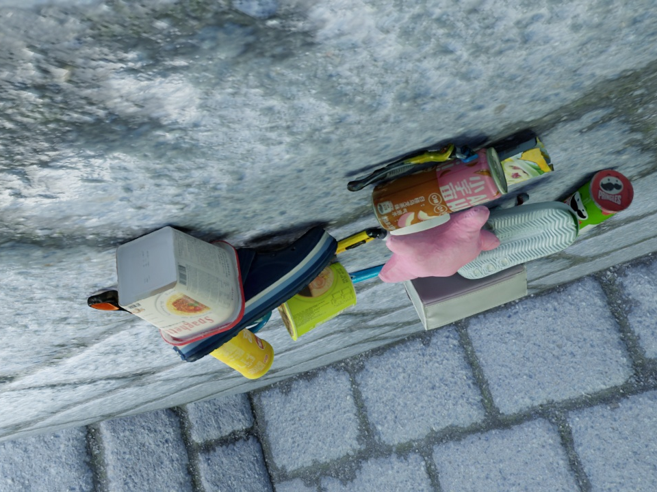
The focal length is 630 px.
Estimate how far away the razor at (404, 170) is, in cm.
68.1
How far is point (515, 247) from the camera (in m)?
0.973
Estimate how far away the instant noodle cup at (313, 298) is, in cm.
105.9
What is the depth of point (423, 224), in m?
0.867
